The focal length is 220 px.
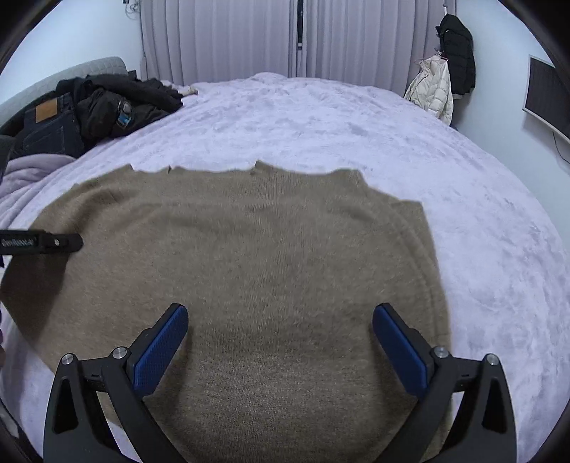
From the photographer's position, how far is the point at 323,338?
0.370 feet

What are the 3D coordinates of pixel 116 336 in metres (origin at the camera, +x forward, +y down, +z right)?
(0.109, 0.063, -0.111)

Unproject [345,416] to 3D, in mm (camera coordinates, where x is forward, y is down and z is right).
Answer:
(83, 89, 34)

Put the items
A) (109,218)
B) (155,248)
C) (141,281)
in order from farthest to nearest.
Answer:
1. (109,218)
2. (155,248)
3. (141,281)

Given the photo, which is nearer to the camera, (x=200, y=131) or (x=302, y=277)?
(x=302, y=277)

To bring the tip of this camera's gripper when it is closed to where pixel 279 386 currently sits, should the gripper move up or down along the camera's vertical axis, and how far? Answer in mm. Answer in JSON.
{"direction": "down", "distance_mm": 38}

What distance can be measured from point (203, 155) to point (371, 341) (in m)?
0.33

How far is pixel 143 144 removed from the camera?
0.38 m

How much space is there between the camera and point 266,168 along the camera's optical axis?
25.2 centimetres

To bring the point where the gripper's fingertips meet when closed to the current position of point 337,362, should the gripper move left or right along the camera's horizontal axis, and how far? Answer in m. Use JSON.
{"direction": "right", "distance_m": 0.031}

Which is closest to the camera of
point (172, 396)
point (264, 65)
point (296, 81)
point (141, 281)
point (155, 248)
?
point (172, 396)

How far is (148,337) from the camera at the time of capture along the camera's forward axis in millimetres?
74

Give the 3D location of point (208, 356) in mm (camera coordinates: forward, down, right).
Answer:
(107, 64, -40)

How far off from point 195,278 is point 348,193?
0.540ft

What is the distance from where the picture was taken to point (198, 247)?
161mm

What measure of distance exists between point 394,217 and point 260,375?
0.550 ft

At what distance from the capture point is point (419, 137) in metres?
0.37

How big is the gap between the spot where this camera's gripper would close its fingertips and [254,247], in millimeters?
49

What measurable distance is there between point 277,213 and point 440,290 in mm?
145

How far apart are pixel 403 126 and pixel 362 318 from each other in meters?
0.51

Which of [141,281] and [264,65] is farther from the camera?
[264,65]

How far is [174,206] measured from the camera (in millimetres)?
194

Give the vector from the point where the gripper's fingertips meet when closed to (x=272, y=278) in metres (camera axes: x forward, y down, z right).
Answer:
(0.010, -0.014, -0.005)

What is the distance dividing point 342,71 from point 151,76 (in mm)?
1725

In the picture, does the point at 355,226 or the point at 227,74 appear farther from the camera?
the point at 227,74

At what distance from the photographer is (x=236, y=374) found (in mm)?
101

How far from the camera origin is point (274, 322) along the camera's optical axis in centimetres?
11.7
